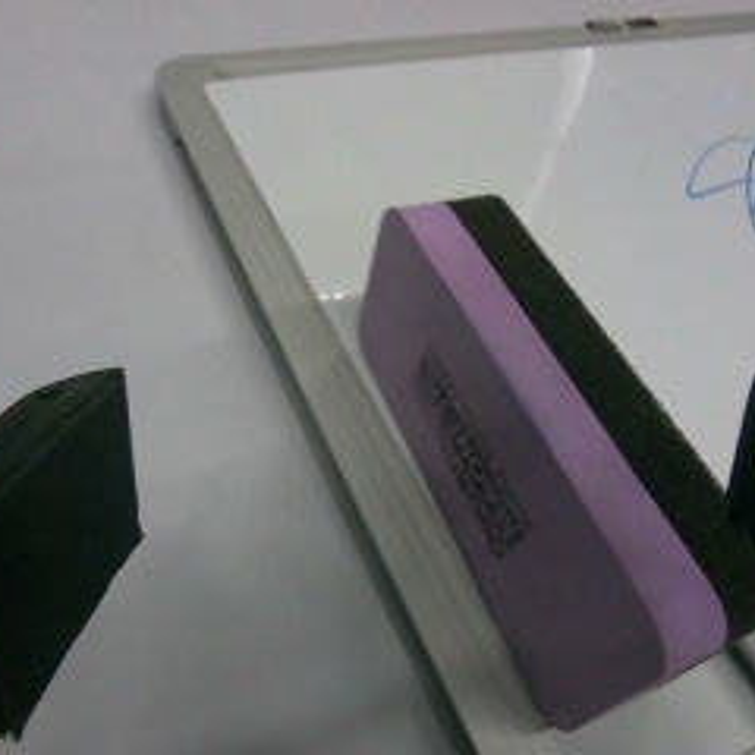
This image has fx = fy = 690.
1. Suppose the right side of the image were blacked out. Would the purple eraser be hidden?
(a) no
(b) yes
(b)
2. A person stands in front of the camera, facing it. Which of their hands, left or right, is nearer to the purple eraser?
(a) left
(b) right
(a)
